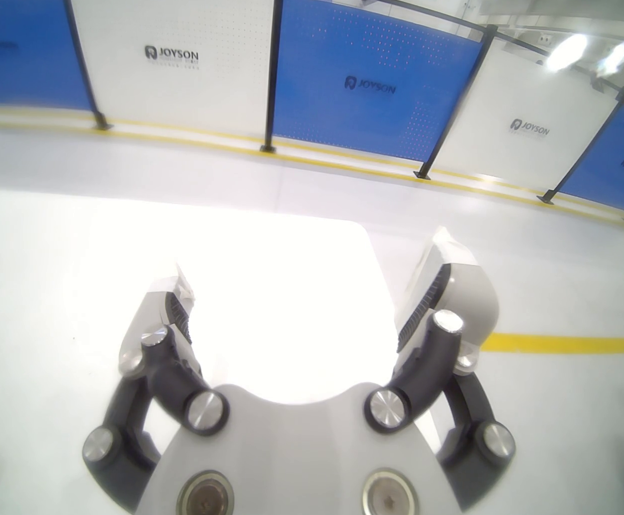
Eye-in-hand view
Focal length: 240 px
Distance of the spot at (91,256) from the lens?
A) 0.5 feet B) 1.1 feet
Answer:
B
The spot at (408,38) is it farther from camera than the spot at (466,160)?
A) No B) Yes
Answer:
A
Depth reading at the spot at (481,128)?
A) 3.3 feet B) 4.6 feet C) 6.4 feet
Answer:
C
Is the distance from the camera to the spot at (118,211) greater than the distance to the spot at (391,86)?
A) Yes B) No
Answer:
B
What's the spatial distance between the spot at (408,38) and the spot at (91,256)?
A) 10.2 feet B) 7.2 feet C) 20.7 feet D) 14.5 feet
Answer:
B
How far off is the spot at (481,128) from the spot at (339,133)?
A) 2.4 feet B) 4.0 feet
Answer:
B
